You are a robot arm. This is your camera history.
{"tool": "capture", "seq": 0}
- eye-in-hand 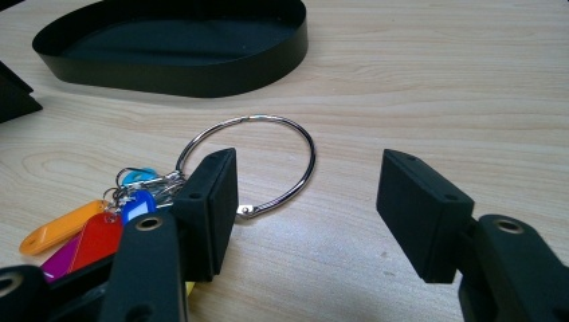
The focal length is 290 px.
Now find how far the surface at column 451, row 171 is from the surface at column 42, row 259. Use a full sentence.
distance from the surface at column 42, row 259 to the surface at column 451, row 171 is roughly 22.8 centimetres
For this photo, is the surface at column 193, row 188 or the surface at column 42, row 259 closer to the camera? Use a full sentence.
Of the surface at column 42, row 259 and the surface at column 193, row 188, the one nearer the lens is the surface at column 193, row 188.
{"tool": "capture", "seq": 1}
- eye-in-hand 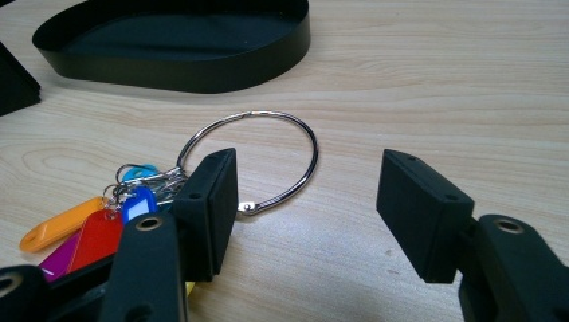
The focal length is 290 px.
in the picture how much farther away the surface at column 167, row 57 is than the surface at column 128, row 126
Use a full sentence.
The surface at column 167, row 57 is farther from the camera than the surface at column 128, row 126 by 6.7 centimetres.
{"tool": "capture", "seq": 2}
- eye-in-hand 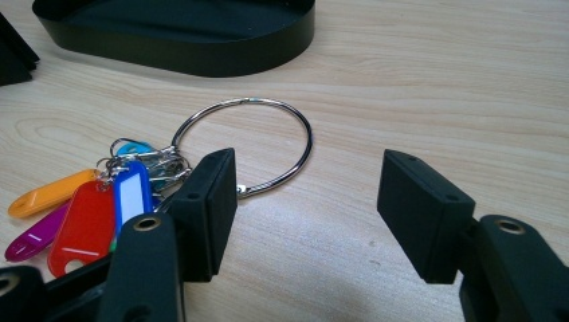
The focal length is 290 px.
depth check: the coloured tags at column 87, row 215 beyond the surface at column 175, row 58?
no
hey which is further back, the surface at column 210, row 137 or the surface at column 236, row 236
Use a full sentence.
When the surface at column 210, row 137 and the surface at column 236, row 236 are compared by camera distance, the farther is the surface at column 210, row 137.
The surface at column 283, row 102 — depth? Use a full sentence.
The surface at column 283, row 102 is at a depth of 20.6 centimetres.
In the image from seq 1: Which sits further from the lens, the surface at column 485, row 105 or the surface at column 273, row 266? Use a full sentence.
Of the surface at column 273, row 266 and the surface at column 485, row 105, the more distant from the viewpoint is the surface at column 485, row 105.
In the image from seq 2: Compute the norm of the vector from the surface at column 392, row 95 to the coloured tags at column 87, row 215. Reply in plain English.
Straight-line distance, the surface at column 392, row 95 to the coloured tags at column 87, row 215: 19.7 centimetres.
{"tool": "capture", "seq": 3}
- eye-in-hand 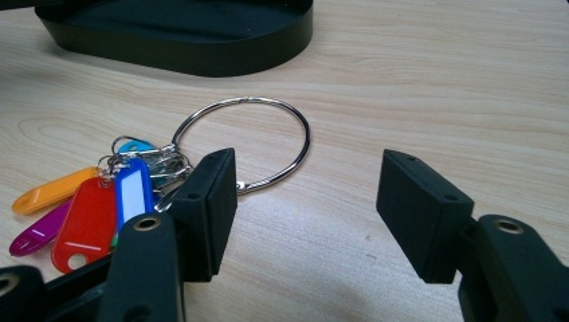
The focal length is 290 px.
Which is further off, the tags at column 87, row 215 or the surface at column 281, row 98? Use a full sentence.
Of the tags at column 87, row 215 and the surface at column 281, row 98, the more distant from the viewpoint is the surface at column 281, row 98.
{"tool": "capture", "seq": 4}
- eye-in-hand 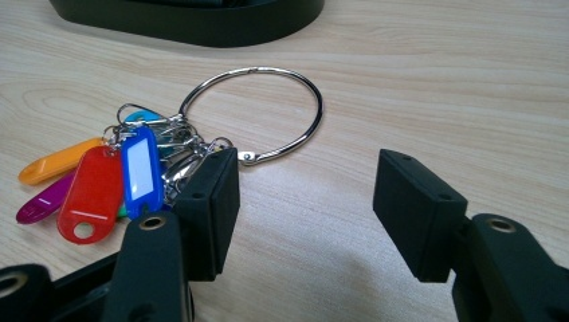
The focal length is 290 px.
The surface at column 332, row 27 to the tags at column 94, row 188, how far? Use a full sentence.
The surface at column 332, row 27 and the tags at column 94, row 188 are 20.5 centimetres apart.
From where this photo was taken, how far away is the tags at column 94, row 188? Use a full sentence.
The range from the camera to the tags at column 94, row 188 is 12.8 centimetres.
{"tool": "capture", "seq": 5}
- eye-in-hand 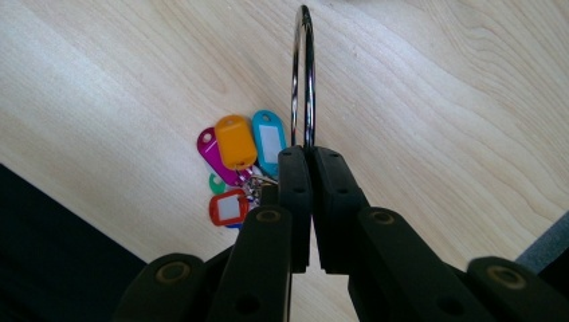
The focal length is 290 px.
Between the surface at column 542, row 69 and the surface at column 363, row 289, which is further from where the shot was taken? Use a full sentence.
Of the surface at column 363, row 289 and the surface at column 542, row 69, the more distant from the viewpoint is the surface at column 542, row 69.
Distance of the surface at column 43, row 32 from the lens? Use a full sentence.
Measured from the camera, the surface at column 43, row 32 is 17.9 centimetres away.
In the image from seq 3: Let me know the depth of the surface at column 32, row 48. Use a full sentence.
Measured from the camera, the surface at column 32, row 48 is 29.3 centimetres away.
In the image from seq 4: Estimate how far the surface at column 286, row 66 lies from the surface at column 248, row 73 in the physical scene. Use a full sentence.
The distance from the surface at column 248, row 73 to the surface at column 286, row 66 is 2.7 centimetres.
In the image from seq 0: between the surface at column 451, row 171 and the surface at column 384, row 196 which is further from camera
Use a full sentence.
Comparing how far the surface at column 451, row 171 and the surface at column 384, row 196 are from the camera, the farther is the surface at column 451, row 171.
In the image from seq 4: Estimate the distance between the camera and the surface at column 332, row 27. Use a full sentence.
The range from the camera to the surface at column 332, row 27 is 23.8 centimetres.
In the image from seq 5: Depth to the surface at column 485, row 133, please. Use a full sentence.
The surface at column 485, row 133 appears at a camera distance of 22.8 centimetres.
